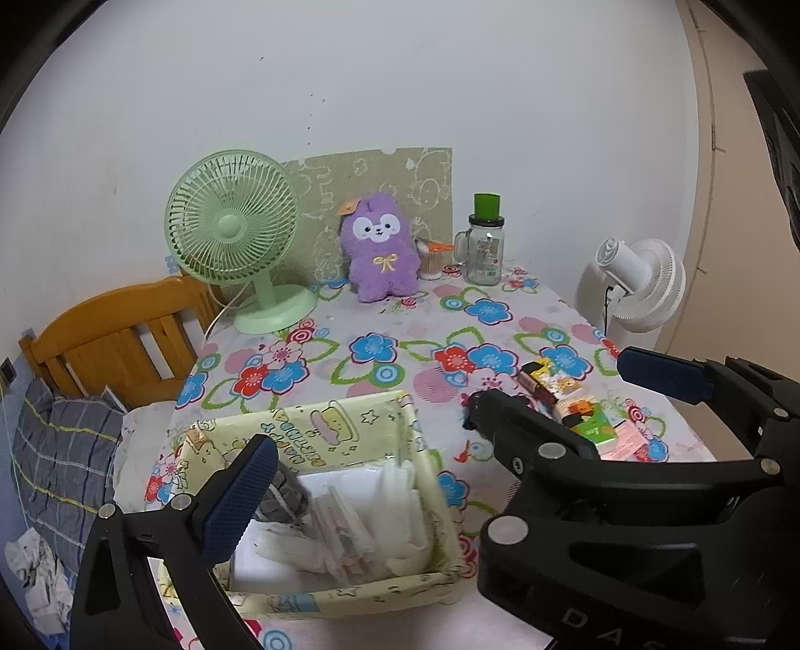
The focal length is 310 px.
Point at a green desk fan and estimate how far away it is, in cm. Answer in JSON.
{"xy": [231, 211], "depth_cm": 35.0}
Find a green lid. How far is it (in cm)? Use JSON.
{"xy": [487, 204], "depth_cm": 52.4}
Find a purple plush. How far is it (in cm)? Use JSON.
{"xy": [376, 235], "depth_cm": 54.9}
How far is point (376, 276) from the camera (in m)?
0.555
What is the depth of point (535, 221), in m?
0.700
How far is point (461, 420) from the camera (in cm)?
33.8
